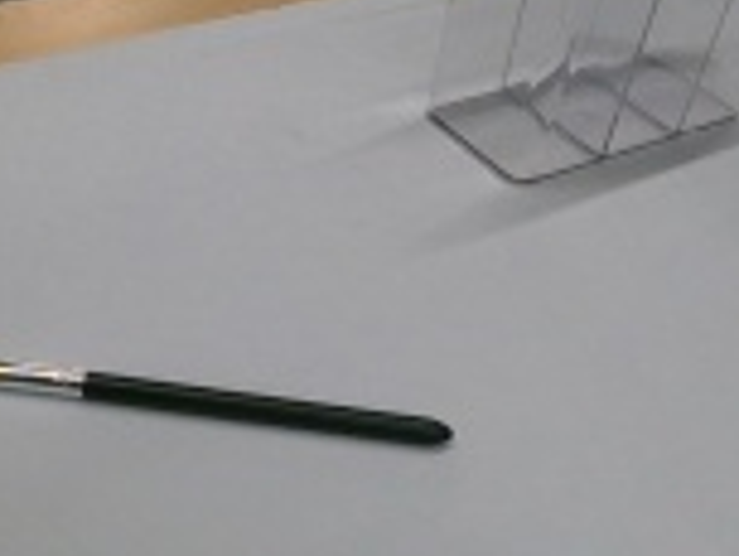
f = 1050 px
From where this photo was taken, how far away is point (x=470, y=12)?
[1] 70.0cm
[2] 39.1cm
2
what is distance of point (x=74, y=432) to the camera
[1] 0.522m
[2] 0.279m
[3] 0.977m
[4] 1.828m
2
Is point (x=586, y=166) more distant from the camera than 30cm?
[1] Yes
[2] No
1
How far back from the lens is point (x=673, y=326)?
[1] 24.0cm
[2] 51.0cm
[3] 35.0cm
3
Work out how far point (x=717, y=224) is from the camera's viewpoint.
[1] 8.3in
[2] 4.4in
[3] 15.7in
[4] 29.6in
3
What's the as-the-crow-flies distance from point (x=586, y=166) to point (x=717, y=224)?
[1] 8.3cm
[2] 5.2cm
2
